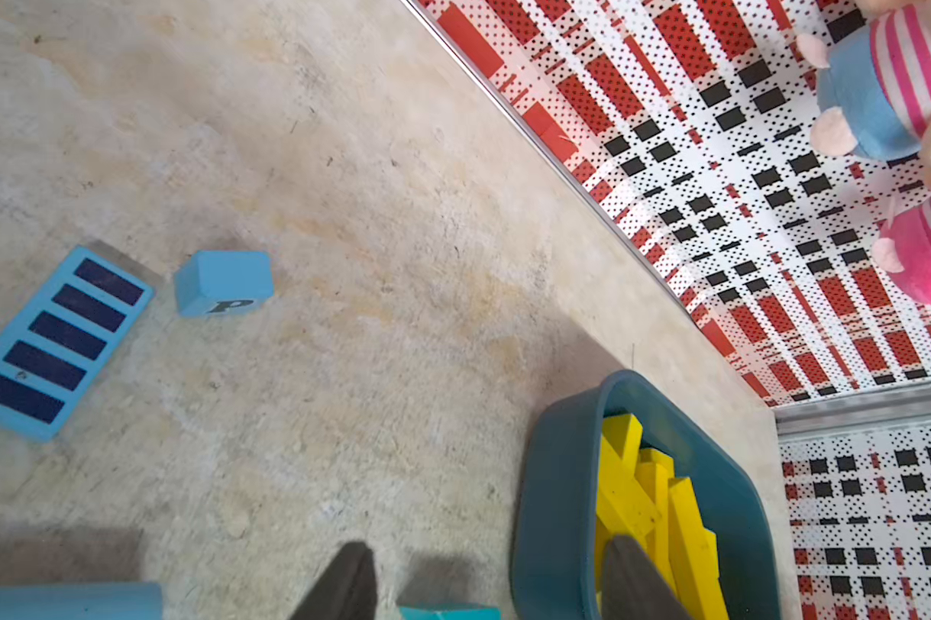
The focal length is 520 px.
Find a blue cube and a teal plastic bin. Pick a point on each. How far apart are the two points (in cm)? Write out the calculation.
Blue cube: pixel (226, 282), depth ≈ 20.4 cm
Teal plastic bin: pixel (551, 569), depth ≈ 26.7 cm
Gap across the image ≈ 19.6 cm
Depth gap = 26.7 − 20.4 = 6.3 cm
Straight-line distance = √(gap across the image² + depth gap²) = √(19.6² + 6.3²) = 20.6 cm
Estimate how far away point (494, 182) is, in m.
0.409
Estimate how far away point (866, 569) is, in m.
0.642
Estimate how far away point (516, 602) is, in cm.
28.4
